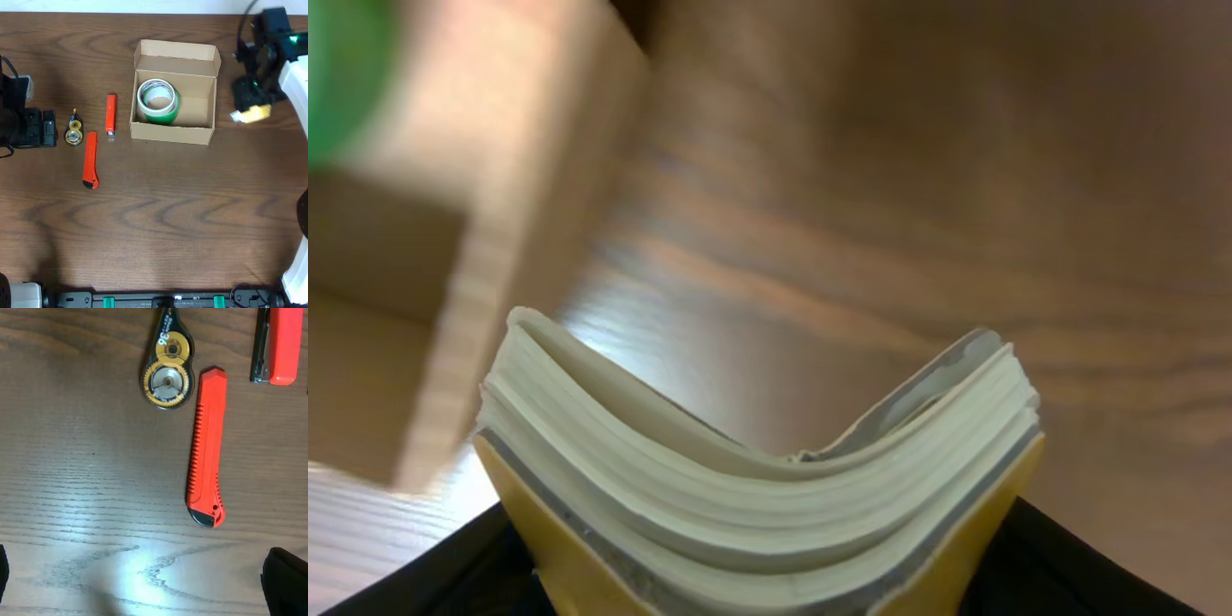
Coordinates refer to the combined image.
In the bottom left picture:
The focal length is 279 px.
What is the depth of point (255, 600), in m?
0.32
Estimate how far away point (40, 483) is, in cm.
26.0
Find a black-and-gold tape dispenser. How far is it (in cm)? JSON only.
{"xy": [167, 380], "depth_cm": 24.1}
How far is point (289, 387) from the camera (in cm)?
26.7
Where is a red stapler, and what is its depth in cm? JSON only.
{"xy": [280, 347], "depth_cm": 21.7}
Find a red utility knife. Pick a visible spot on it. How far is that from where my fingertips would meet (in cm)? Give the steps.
Where the fingertips would meet: pixel (131, 561), depth ≈ 9.5 cm
Red utility knife: pixel (207, 462), depth ≈ 25.9 cm
Ahead = object depth − fingertip depth = 25.9 − 9.5 = 16.4 cm
Right of the fingertips ≈ 6.9 cm
Down from the fingertips ≈ -3.4 cm
Total distance = √(ahead² + right² + down²) = √(16.4² + 6.9² + (-3.4)²) = 18.1 cm
